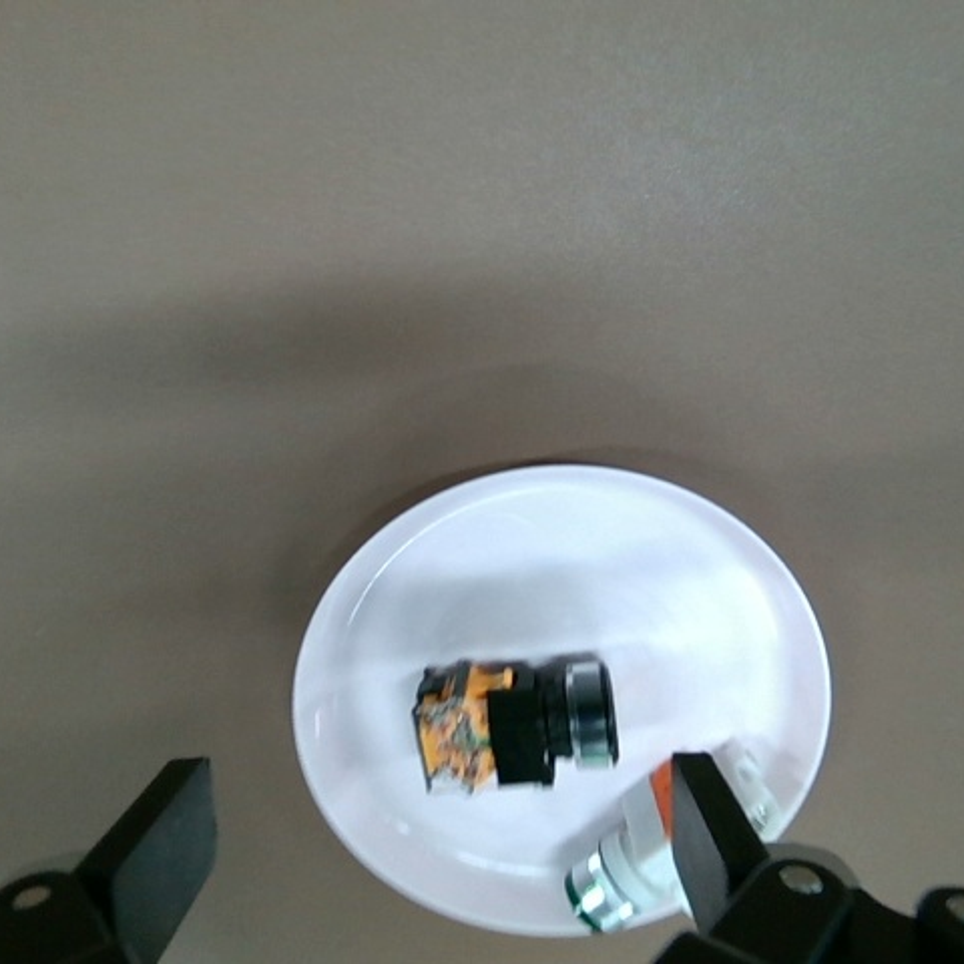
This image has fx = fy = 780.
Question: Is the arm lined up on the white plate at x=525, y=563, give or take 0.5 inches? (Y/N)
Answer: N

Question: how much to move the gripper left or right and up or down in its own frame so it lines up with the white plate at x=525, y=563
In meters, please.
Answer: It's 0.023 meters right and 0.020 meters up in the gripper's frame.

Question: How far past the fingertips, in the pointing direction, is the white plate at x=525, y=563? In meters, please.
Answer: About 0.107 meters, forward only.

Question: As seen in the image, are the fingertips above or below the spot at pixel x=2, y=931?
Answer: The fingertips appear above the spot at pixel x=2, y=931 in the image.

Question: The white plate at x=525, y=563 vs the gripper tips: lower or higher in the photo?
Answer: The white plate at x=525, y=563 is higher in the photo.

